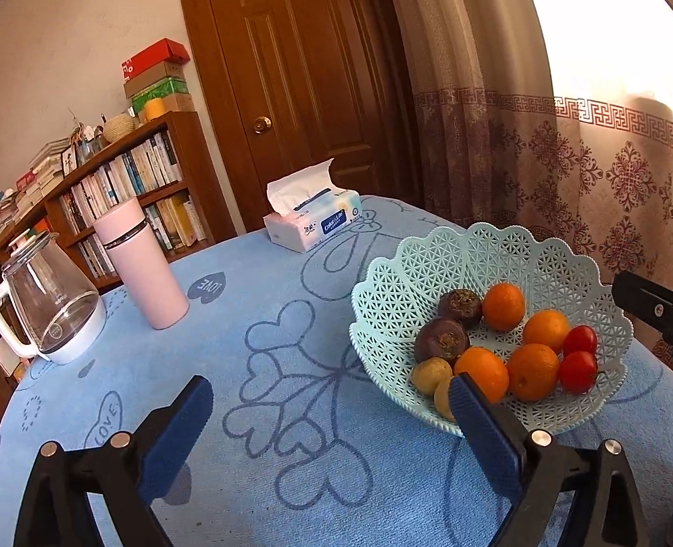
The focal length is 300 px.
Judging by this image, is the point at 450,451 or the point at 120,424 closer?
the point at 450,451

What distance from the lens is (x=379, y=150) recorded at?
1.143 meters

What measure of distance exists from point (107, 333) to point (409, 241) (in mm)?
433

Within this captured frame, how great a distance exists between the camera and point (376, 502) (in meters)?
0.133

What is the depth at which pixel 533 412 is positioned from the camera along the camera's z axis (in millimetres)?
143

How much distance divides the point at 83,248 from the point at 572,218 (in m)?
1.864

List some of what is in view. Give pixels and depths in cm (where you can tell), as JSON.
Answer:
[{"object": "bookshelf", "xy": [132, 182], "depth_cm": 95.0}, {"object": "glass kettle", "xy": [45, 307]}, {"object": "wooden door", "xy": [305, 86], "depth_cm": 99.5}, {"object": "pale green lattice basket", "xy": [453, 264], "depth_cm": 27.2}, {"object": "tissue pack", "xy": [314, 221], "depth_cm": 40.8}, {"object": "pink flask", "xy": [141, 264], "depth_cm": 28.9}]

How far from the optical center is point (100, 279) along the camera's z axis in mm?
1115

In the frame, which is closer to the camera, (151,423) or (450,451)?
(151,423)

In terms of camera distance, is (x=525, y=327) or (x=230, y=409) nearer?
(x=525, y=327)

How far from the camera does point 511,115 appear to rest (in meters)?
0.635

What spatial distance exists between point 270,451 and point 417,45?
3.450 ft

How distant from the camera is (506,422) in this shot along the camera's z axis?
70mm

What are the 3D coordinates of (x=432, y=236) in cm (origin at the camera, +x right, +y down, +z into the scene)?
(9.2, -3.7, 27.2)

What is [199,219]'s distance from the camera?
1061mm

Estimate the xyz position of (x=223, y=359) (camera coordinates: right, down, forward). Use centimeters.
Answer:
(-10.9, 8.2, 26.2)

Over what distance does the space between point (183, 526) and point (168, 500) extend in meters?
0.027

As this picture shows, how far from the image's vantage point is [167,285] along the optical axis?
12.74 inches
